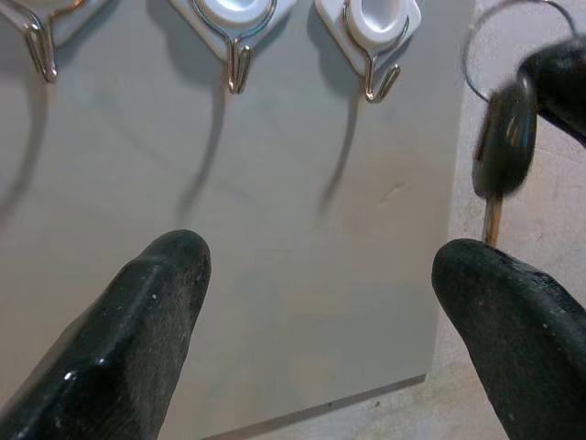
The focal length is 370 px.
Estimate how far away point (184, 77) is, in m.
0.14
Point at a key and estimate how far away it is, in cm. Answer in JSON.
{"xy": [504, 156], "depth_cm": 11.3}
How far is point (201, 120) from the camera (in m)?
0.14
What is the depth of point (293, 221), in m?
0.17
